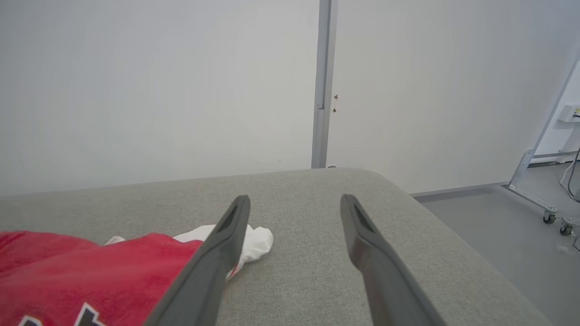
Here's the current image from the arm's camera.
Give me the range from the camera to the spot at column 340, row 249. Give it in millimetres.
273 millimetres.
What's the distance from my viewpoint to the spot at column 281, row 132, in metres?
0.610 metres.
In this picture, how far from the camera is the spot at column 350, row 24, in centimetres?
56.6 centimetres.
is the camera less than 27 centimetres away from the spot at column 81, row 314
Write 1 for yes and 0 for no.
1
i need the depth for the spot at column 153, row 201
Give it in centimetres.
35.3 centimetres.
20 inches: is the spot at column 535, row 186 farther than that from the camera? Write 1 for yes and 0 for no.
1
